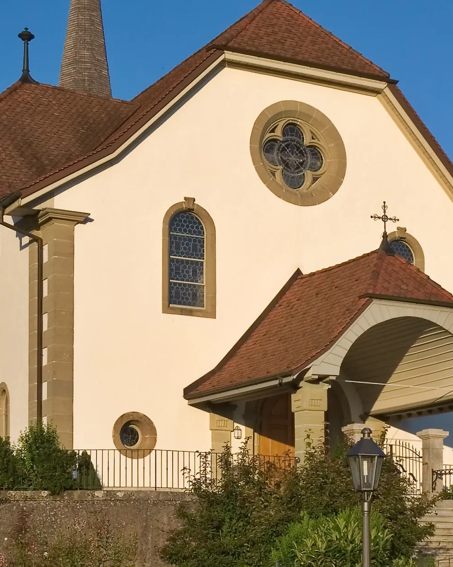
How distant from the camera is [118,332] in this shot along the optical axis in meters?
25.2

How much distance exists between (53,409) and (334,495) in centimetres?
568

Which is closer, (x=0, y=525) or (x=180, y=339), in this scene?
(x=0, y=525)

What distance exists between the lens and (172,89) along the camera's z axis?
26.0 meters

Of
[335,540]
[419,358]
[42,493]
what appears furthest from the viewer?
[419,358]

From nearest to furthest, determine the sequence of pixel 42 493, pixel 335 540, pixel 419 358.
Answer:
pixel 335 540, pixel 42 493, pixel 419 358

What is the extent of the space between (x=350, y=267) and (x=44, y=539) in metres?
7.97

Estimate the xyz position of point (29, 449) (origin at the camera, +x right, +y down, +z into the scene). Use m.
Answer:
(-3.23, 2.72, 23.05)

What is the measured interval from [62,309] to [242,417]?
13.5 feet

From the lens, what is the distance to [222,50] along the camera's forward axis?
87.7ft

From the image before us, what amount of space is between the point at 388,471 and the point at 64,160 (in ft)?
30.6

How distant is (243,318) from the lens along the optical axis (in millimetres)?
26763

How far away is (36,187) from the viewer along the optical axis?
80.0 ft

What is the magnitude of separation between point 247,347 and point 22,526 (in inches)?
251

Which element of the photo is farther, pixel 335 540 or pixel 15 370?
pixel 15 370

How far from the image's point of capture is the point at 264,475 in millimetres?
22241

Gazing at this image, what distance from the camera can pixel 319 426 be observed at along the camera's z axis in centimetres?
2330

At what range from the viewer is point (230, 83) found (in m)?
27.2

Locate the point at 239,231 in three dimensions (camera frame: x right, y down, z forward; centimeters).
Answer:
(24, -99, 2698)

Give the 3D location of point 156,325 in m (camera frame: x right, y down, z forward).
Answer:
(-1.27, 0.77, 25.64)

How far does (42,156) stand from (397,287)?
24.6 feet

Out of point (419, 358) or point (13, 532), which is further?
point (419, 358)

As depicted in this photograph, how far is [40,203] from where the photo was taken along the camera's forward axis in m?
24.8
